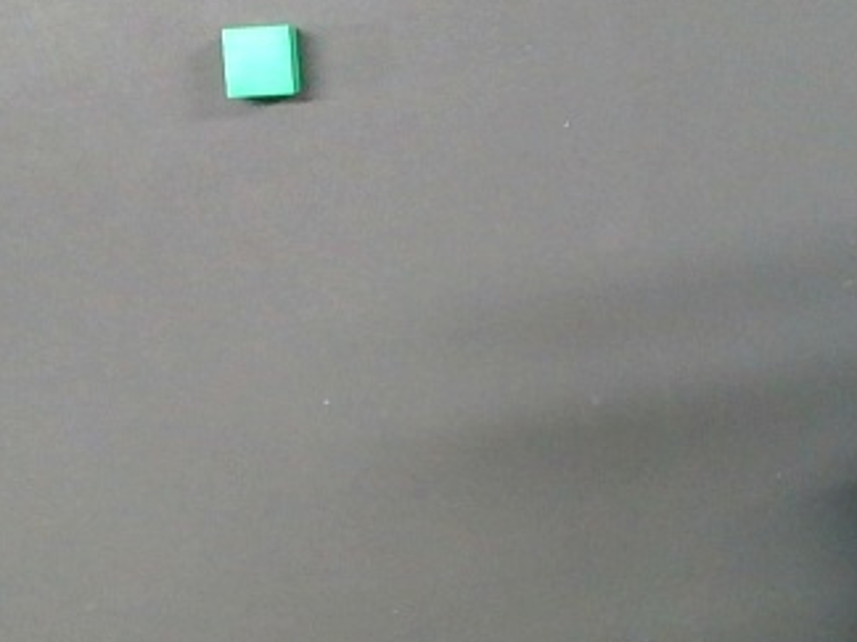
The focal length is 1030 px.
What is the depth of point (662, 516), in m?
0.619
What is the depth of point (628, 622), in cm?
63.7
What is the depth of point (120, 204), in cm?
58.6
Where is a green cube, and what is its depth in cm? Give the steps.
Pixel: (263, 54)
Edges: (227, 65), (300, 59)
Span in pixels = √((300 - 227)² + (65 - 59)²) = 73 px
Actual span ≈ 4.0 cm
Depth = focal length × actual span / span in pixels = 1030 × 4.0 / 73 = 56.4 cm
